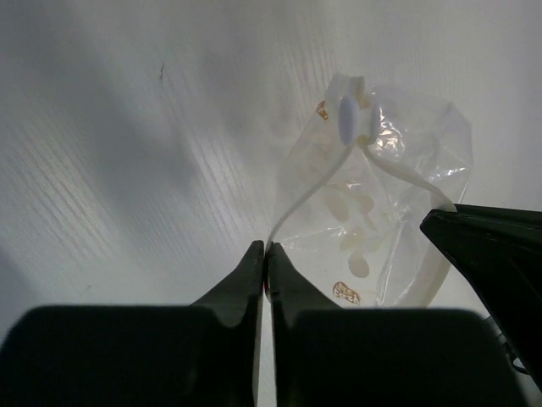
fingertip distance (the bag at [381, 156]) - 13 centimetres
